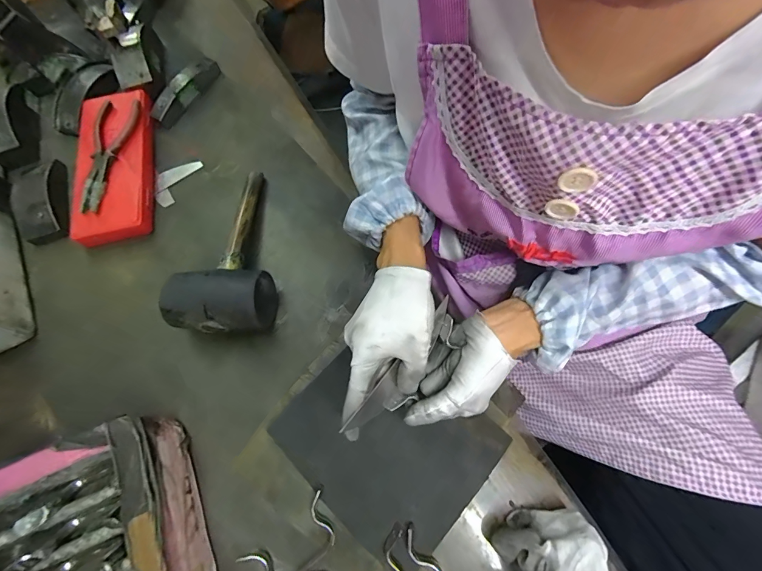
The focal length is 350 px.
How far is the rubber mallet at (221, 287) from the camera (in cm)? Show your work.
Opposite edges: (251, 172), (251, 333)
Physical size across the line of sight ≈ 20.3 cm
Apparent size = 333 - 172 = 161 px
Depth = focal length × physical size / apparent size = 350 × 20.3 / 161 = 44.1 cm
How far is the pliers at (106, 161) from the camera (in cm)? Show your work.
Opposite edges: (134, 99), (83, 214)
Physical size across the line of sight ≈ 17.9 cm
Apparent size = √((134 - 83)² + (214 - 99)²) = 126 px
Depth = focal length × physical size / apparent size = 350 × 17.9 / 126 = 49.7 cm
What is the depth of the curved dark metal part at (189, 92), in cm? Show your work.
Opposite edges: (213, 60), (155, 120)
Physical size across the line of sight ≈ 13.4 cm
Apparent size = √((213 - 155)² + (120 - 60)²) = 83 px
Depth = focal length × physical size / apparent size = 350 × 13.4 / 83 = 56.5 cm
